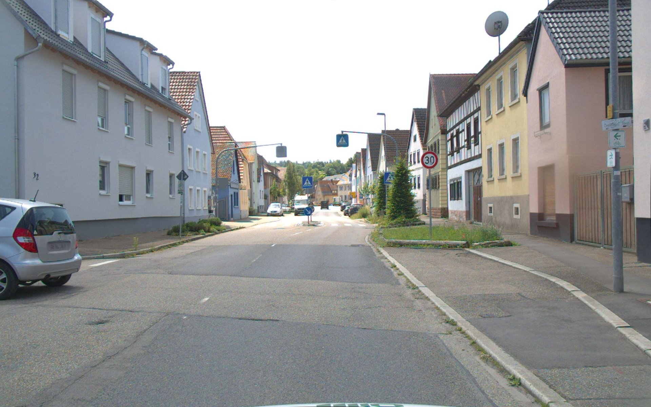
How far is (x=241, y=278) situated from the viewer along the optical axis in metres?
11.1

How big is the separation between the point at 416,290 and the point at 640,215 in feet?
17.1

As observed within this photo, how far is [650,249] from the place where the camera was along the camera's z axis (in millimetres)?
11051

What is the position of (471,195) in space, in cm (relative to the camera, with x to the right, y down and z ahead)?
(826, -26, 3224)

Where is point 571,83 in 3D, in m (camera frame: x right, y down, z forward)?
(7.36, -3.39, 16.76)

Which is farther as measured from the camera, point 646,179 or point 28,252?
point 646,179

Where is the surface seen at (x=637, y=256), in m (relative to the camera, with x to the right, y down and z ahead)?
(6.74, 1.18, 12.04)

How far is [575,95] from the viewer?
1672 centimetres

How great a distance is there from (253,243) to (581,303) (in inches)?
569

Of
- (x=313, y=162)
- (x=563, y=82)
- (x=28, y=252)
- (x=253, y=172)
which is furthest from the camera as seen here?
(x=253, y=172)

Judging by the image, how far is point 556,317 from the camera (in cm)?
693

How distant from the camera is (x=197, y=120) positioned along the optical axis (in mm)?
37874

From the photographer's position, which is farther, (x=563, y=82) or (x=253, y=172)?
(x=253, y=172)

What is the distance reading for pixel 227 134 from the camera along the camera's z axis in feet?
191

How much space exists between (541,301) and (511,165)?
1619 cm

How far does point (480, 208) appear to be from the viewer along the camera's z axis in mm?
29798

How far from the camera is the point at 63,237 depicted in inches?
365

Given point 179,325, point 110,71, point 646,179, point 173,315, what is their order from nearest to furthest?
point 179,325 → point 173,315 → point 646,179 → point 110,71

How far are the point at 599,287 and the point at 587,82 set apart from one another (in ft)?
32.9

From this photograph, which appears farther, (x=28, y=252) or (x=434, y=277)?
(x=434, y=277)

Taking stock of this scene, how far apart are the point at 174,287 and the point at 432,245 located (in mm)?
10128

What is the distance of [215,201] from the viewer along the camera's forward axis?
4143cm

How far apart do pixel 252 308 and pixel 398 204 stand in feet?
87.8
